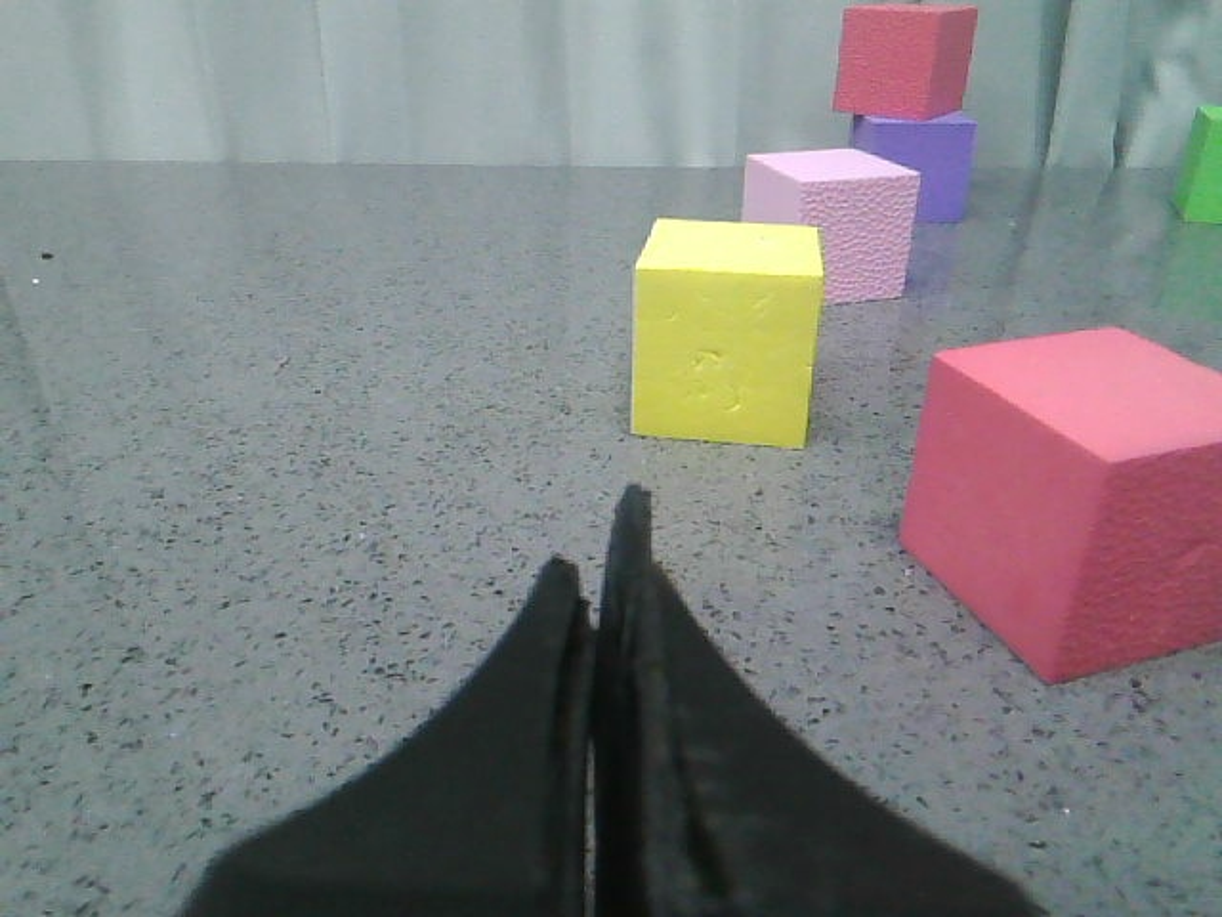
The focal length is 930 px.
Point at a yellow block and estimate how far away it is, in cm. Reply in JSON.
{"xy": [728, 291], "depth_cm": 29.8}
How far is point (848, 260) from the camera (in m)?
0.439
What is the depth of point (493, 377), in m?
0.370
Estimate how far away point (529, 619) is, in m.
0.104
